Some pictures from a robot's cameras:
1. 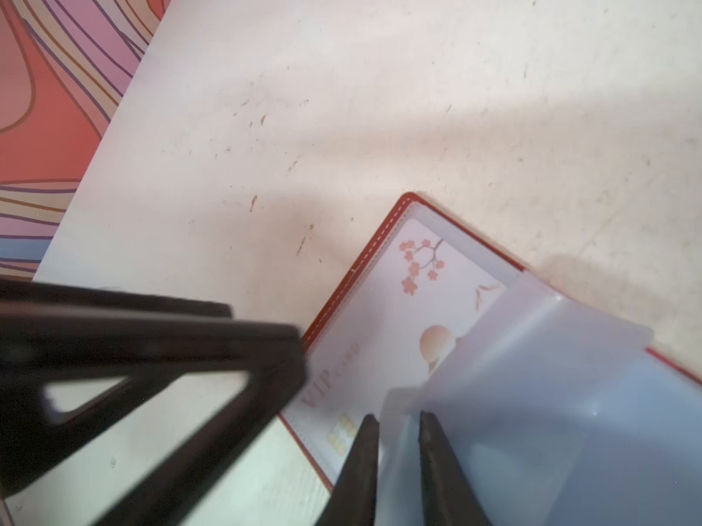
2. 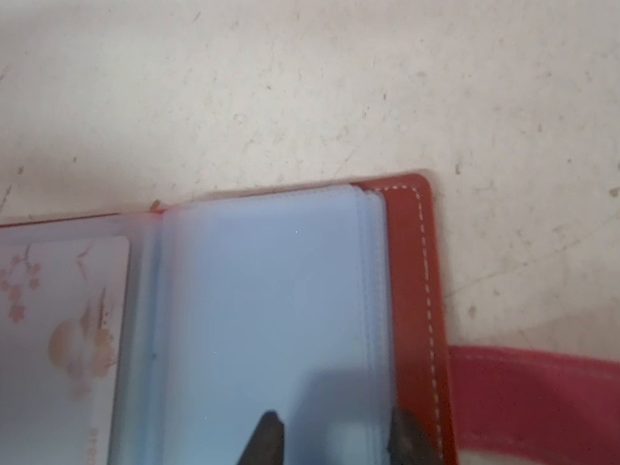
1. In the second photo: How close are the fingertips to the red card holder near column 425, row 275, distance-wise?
~1.6 inches.
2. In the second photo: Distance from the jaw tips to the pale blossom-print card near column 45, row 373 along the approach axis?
~1.2 inches.
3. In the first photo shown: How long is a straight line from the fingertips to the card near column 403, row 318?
~1.4 inches.
